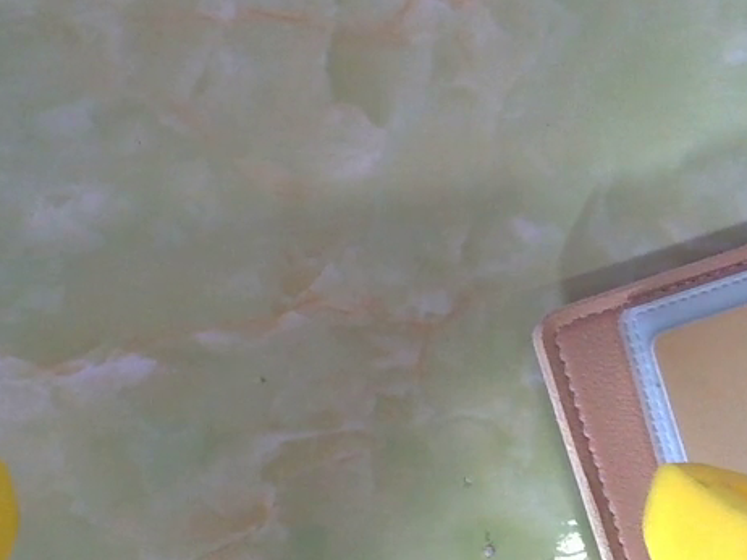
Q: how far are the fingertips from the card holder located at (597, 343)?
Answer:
About 6.1 cm
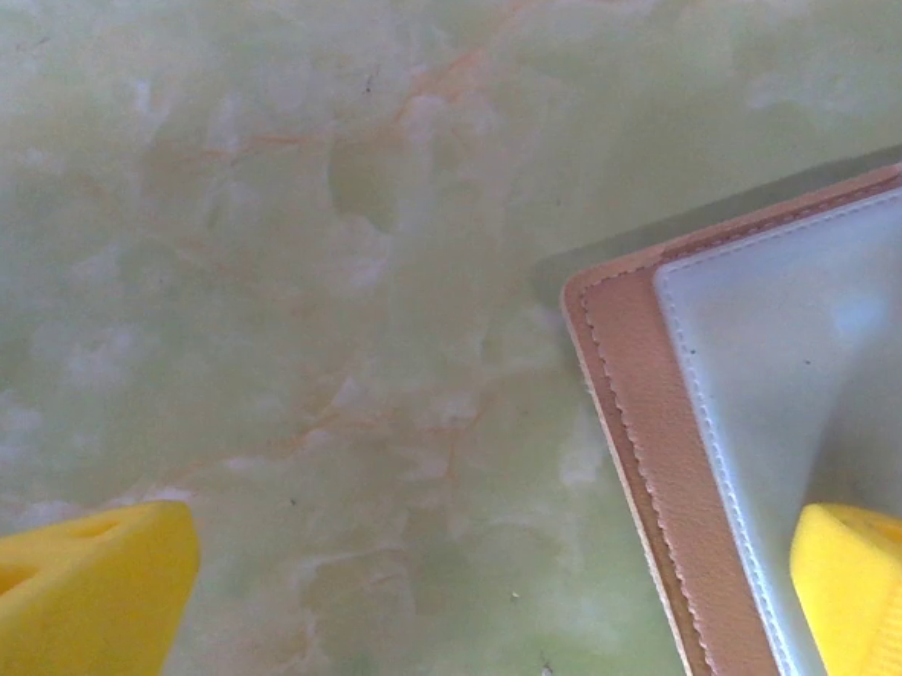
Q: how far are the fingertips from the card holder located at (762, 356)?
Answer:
About 5.2 cm
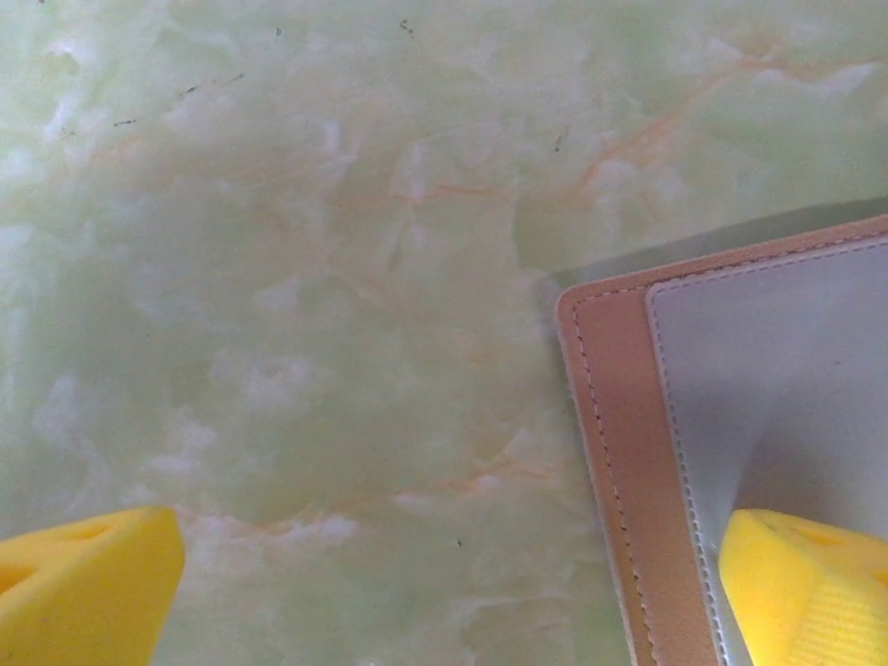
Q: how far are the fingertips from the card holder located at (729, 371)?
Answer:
About 5.6 cm
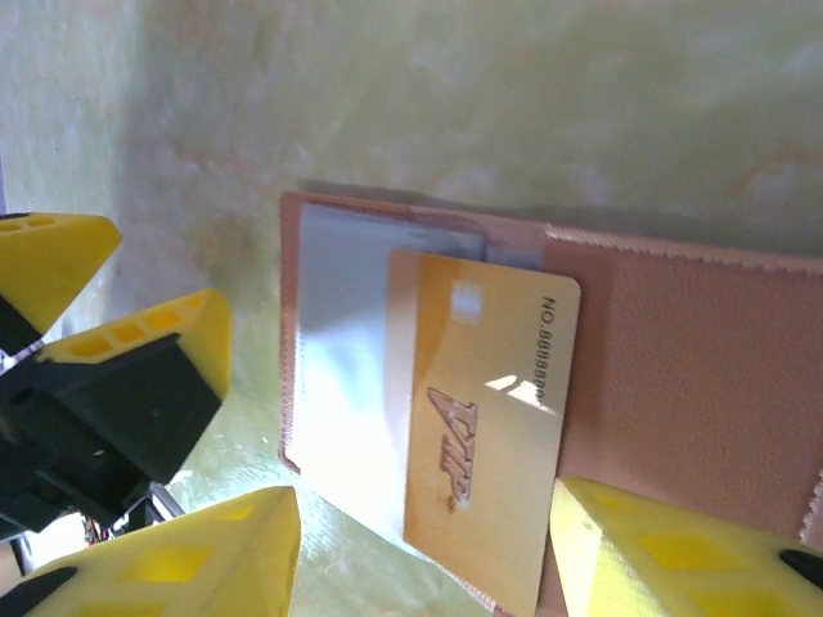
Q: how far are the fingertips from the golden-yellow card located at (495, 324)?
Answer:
About 4.7 cm
